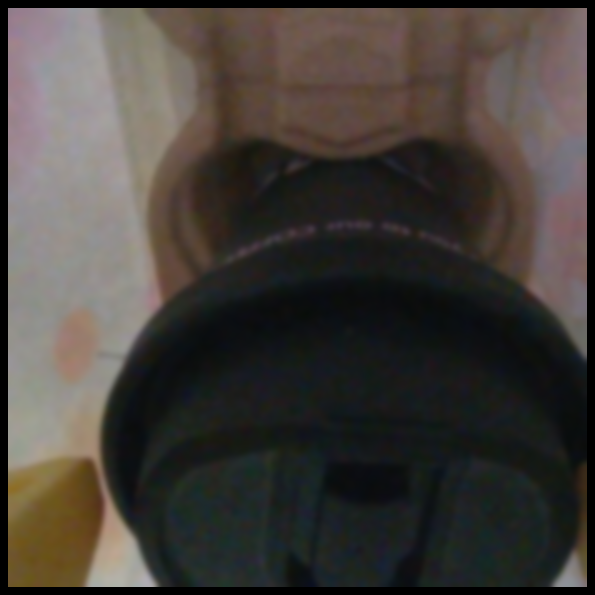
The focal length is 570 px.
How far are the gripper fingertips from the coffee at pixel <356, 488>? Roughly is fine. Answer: 2 centimetres.
